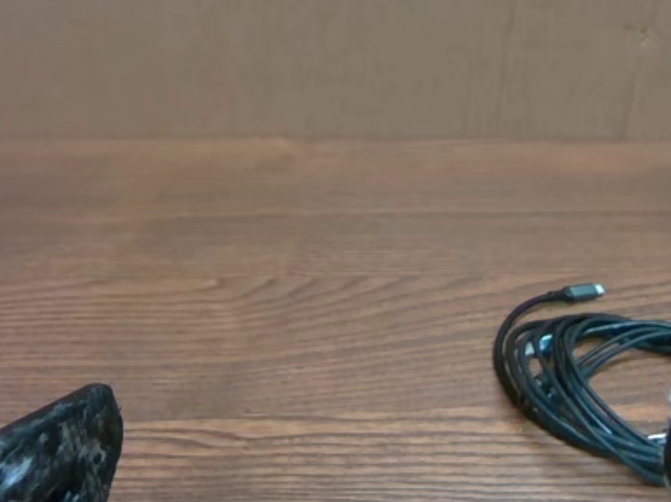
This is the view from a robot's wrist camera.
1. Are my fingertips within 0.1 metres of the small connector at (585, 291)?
No
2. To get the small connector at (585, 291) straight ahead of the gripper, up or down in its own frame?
Down
